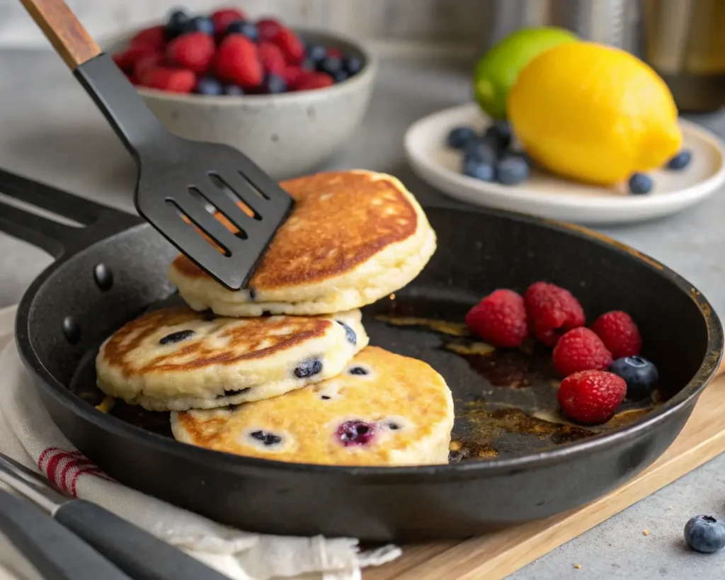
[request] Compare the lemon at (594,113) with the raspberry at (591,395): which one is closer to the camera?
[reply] The raspberry.
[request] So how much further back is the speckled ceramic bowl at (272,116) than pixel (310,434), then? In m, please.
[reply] 0.185 m.
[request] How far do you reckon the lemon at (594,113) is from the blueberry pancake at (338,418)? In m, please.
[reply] 0.242 m.
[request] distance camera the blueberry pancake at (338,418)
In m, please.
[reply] 0.470 m.
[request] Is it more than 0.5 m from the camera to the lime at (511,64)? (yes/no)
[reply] Yes.
